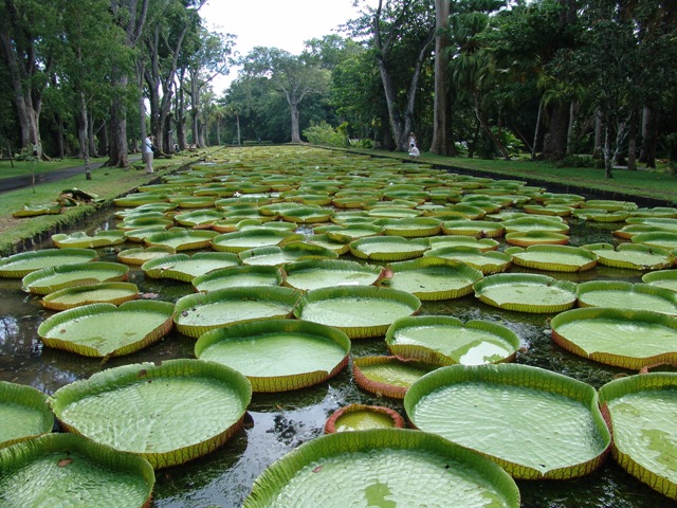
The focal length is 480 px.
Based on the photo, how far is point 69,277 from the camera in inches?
170

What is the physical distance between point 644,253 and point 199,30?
2951 centimetres

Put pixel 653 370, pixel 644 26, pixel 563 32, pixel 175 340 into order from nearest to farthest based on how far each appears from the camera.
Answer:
pixel 653 370 → pixel 175 340 → pixel 644 26 → pixel 563 32

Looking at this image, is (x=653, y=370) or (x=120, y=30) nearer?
(x=653, y=370)

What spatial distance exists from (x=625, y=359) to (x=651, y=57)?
389 inches

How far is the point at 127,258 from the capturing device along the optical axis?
16.0 ft

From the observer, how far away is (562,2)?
532 inches

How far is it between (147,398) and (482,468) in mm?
1541

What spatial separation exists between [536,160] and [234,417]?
55.0 feet

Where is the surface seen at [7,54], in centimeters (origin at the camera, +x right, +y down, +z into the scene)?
(-1252, -755, 1812)

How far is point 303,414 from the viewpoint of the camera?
236cm

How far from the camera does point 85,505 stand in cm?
161

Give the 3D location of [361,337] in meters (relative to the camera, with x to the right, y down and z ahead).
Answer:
(0.15, 0.54, 3.12)

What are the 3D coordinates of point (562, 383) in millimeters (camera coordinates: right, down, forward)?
(1061, 615, 2270)

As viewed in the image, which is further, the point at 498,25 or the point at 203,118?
the point at 203,118

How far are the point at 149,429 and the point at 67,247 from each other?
4.37 meters

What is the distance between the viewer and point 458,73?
16.9 meters

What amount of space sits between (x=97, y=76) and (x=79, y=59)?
566 millimetres

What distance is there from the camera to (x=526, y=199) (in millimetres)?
8180

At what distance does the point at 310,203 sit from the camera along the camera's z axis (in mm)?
8156

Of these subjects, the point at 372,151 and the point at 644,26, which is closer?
the point at 644,26

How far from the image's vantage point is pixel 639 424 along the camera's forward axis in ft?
6.64

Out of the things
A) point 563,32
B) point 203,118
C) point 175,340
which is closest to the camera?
point 175,340
